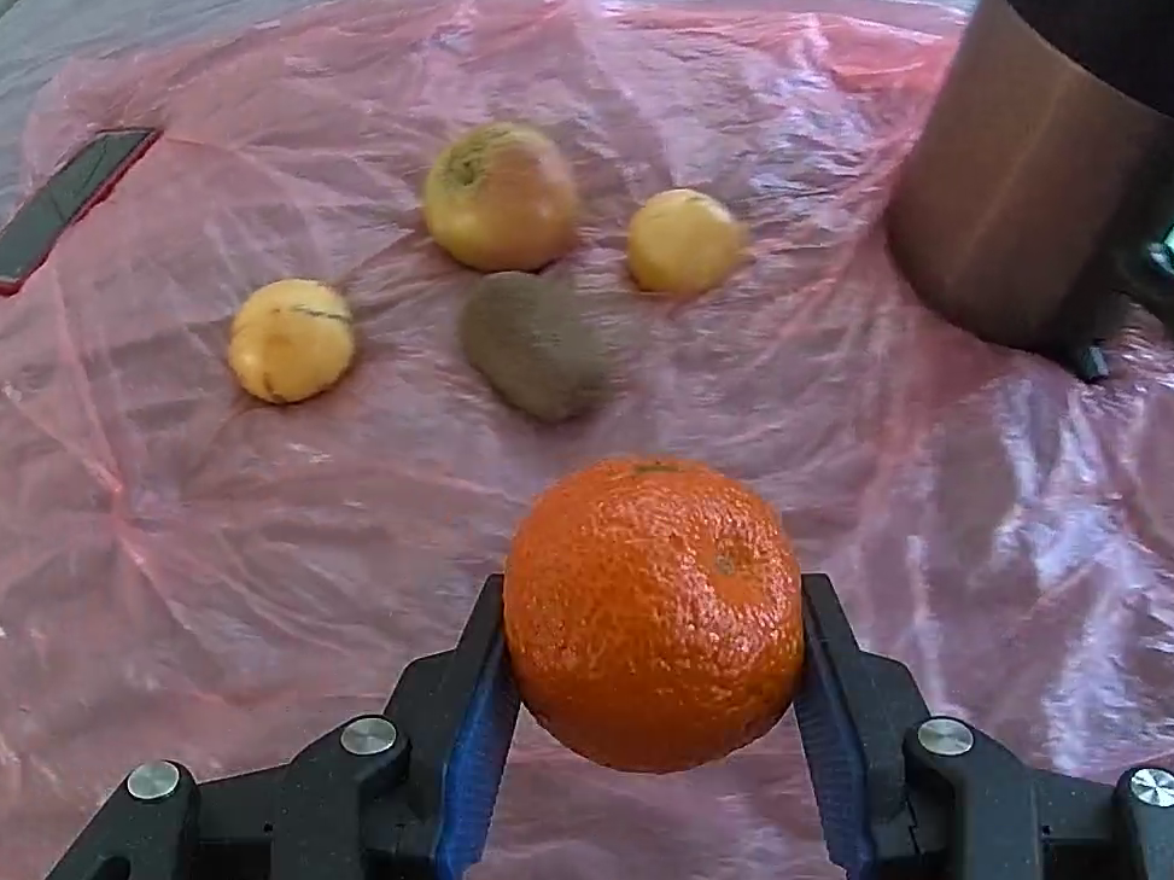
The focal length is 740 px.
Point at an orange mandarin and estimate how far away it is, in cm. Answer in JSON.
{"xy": [654, 611], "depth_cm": 8.9}
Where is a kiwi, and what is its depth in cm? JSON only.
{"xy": [536, 345], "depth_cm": 27.7}
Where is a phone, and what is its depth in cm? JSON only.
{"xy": [63, 194], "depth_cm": 36.9}
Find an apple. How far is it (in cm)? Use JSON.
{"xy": [500, 194], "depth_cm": 31.3}
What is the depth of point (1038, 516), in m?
0.26
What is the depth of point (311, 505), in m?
0.24
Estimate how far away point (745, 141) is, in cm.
38.3
